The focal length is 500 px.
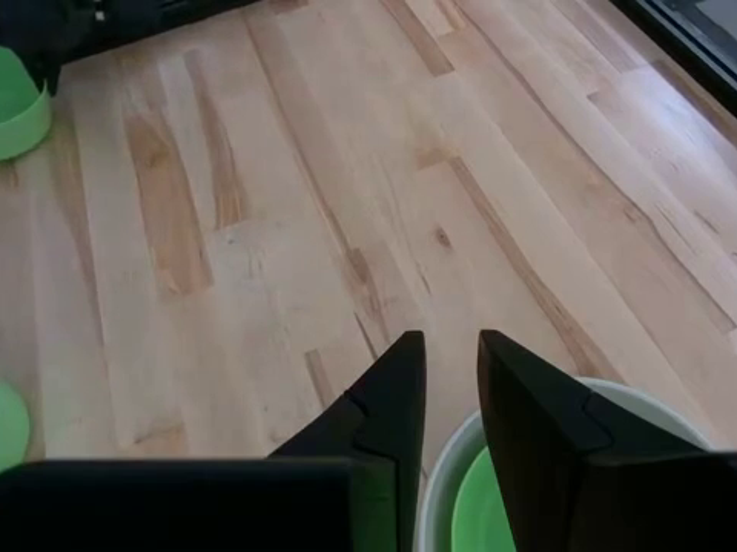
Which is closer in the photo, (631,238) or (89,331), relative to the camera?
(631,238)

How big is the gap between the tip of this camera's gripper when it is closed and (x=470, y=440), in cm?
15.8

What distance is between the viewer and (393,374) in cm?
8.2

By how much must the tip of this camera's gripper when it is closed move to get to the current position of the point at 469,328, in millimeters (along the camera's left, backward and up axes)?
(-50, -236, -19)

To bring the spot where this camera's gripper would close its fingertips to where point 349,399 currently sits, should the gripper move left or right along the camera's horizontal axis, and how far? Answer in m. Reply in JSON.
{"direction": "left", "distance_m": 0.023}

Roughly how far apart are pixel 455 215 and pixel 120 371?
0.886ft

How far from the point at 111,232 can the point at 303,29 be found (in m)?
0.281

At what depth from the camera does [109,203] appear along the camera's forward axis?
1.464 ft

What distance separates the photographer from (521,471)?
0.076m

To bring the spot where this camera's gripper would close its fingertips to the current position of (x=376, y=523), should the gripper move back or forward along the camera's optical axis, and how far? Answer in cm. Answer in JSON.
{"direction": "back", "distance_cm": 5.9}

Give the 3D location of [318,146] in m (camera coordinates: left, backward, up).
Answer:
(0.043, -0.445, 0.114)

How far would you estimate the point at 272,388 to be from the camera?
34.5 cm

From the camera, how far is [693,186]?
0.371 meters

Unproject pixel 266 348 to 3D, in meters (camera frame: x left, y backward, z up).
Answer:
(0.071, -0.359, -0.051)

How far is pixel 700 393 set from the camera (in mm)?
300

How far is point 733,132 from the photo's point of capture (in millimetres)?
390

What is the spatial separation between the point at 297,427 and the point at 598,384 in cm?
18.9

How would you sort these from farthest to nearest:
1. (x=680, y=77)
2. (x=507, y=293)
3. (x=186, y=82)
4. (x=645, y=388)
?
(x=186, y=82)
(x=680, y=77)
(x=507, y=293)
(x=645, y=388)

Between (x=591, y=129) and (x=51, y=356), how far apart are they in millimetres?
461

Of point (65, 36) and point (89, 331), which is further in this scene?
point (65, 36)

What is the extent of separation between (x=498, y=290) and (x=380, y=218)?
0.363ft

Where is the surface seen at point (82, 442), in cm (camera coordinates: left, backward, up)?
(18.9, -34.7, -11.1)

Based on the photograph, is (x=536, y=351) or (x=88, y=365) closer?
(x=536, y=351)

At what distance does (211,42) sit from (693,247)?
0.499 metres

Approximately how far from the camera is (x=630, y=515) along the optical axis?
4.5 centimetres

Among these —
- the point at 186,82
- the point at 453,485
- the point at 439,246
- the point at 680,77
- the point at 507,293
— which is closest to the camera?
the point at 453,485

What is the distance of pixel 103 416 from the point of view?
35.4 cm
